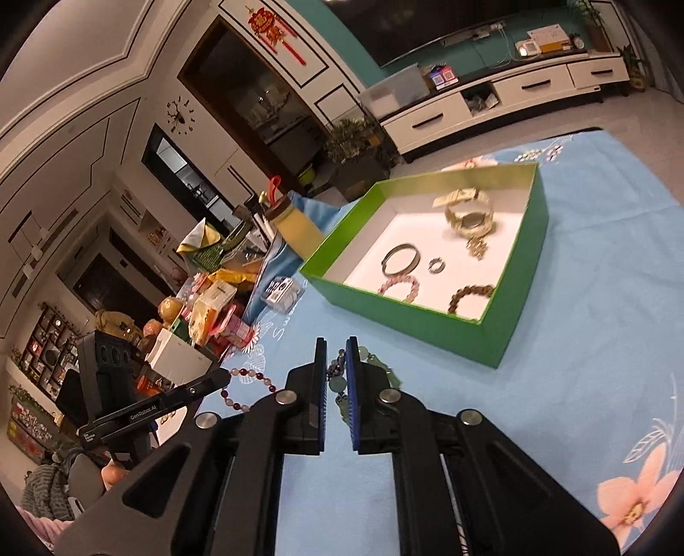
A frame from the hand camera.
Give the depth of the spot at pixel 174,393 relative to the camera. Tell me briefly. Close to 17.9 cm.
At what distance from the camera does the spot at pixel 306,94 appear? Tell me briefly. Roughly 177.1 cm from the viewpoint.
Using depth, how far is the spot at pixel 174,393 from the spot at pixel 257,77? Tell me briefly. Close to 450.1 cm.
